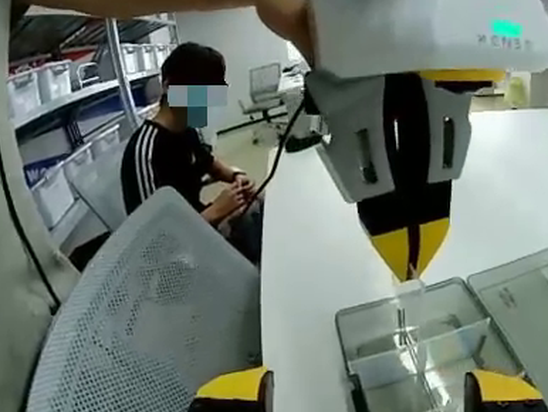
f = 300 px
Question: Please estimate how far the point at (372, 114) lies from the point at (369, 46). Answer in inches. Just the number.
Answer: 2.4

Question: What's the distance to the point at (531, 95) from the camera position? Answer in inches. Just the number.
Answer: 97.8

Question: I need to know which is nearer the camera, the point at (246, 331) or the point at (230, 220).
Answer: point at (246, 331)

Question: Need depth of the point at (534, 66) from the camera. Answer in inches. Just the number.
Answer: 2.0

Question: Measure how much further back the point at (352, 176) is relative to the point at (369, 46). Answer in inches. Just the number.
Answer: 2.8

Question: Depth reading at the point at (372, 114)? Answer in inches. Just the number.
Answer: 4.9

